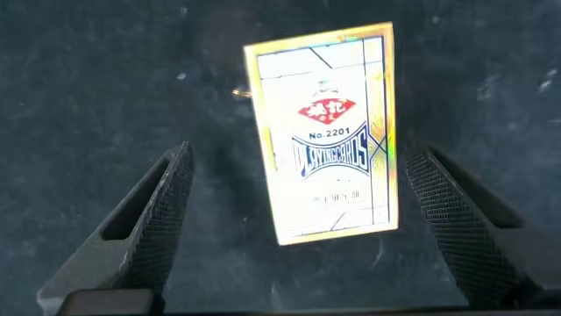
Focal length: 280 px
- true width of the playing-card box: 6.0 centimeters
- the playing-card box longest dimension: 9.6 centimeters
